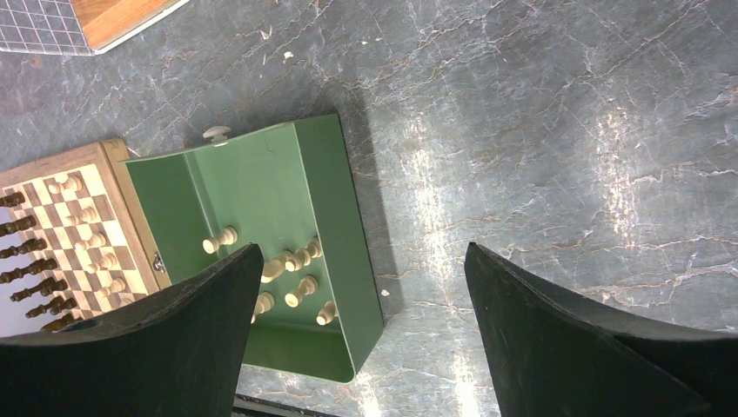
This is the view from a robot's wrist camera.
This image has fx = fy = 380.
Operator: In the camera's view, which way, left or right, should the pale pawn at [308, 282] be pushed to move it toward the gripper?
(A) right
(B) left
Robot: A
Operator: In the camera image, if the gripper moves a little to the left, is it moving toward or away from the pale pawn?
(A) away from
(B) toward
Robot: B
Operator: If the image were rotated a full 360 degrees, which side would the board at [88, 162] be on, left or right?
(A) right
(B) left
Robot: B
